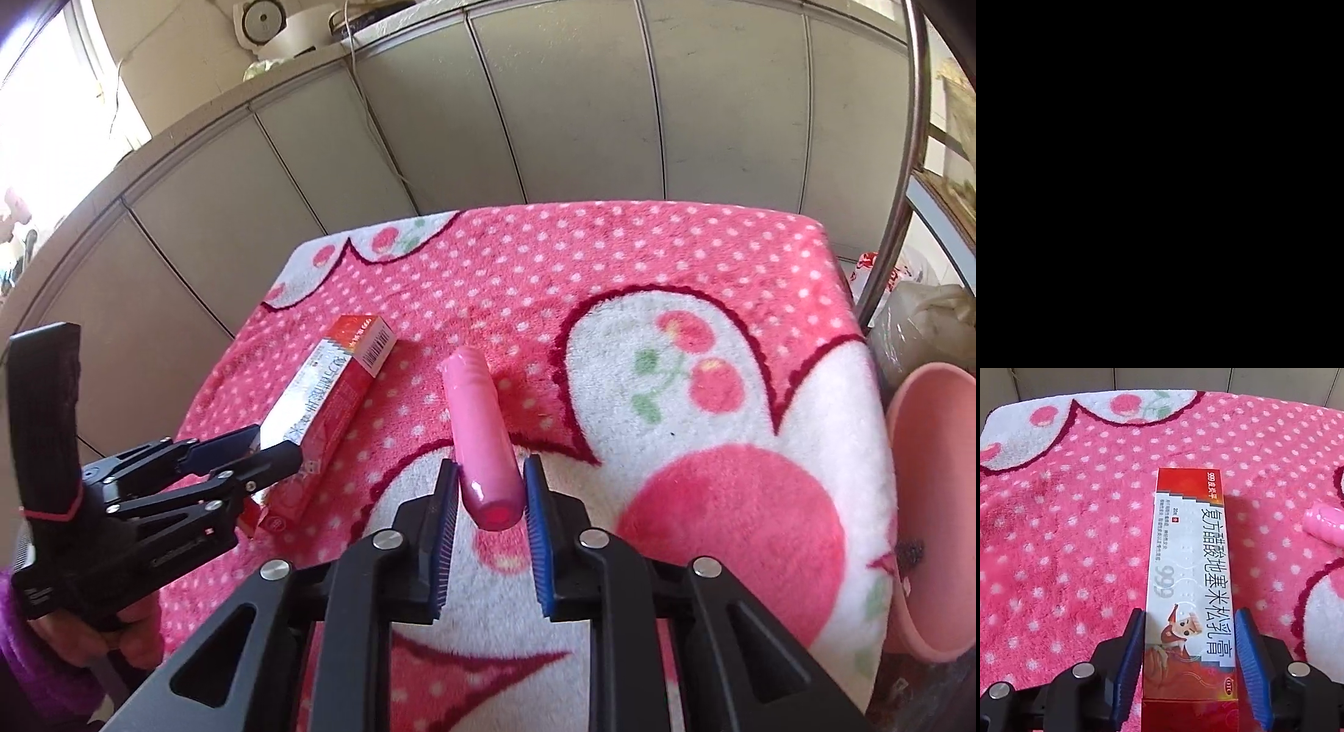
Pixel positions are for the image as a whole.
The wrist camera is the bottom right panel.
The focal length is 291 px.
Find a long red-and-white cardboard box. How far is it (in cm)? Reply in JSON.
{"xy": [1189, 581], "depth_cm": 13.6}
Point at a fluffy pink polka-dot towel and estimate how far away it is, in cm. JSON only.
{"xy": [1063, 525], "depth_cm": 17.6}
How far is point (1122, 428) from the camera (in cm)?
23.5
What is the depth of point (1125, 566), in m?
0.165
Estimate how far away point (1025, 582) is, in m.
0.150
